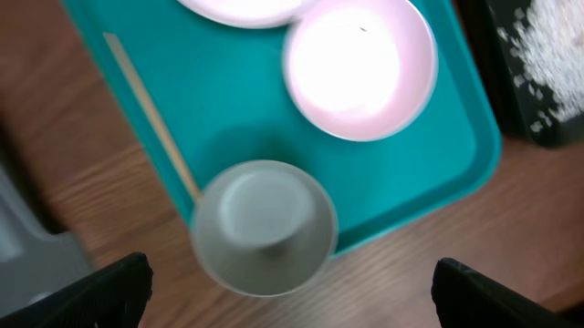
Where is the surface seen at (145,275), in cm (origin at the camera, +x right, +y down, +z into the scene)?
(-4.7, 3.5, 9.3)

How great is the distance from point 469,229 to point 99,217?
378 mm

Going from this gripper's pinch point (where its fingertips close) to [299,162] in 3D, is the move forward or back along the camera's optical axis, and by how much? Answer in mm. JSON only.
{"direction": "forward", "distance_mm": 195}

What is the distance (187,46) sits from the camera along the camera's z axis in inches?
10.68

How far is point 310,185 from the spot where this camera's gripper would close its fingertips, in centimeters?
17.5

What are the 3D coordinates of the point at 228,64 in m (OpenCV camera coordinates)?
(-0.060, -0.093, 0.274)

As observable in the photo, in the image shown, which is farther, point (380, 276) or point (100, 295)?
point (380, 276)

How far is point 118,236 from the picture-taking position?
29.6 centimetres

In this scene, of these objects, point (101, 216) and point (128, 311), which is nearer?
point (128, 311)

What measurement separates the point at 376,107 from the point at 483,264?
0.207 m

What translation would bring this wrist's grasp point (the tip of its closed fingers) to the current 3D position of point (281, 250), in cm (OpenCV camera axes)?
(-1.0, 5.0, 19.6)

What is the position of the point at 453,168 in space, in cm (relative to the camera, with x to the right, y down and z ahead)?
(16.1, 0.3, 29.5)

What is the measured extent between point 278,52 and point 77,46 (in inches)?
7.33

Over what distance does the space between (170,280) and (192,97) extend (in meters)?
0.186

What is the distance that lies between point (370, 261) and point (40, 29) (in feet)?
1.270

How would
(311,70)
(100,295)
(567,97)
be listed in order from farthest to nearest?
(567,97) > (311,70) > (100,295)

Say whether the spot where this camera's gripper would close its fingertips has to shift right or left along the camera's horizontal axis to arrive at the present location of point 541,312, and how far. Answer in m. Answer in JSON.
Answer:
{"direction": "right", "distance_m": 0.053}

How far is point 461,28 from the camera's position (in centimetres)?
27.7

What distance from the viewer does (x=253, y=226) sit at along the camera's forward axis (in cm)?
29.2

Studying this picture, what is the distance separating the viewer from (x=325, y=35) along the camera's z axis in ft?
0.841

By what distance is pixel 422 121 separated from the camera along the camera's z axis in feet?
0.944

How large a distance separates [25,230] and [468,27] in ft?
1.524

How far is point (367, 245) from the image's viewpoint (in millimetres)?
307

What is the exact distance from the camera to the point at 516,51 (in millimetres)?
280

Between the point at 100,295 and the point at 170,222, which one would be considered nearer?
the point at 100,295

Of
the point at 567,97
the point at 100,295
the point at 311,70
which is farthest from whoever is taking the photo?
the point at 567,97

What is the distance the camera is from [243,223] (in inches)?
11.44
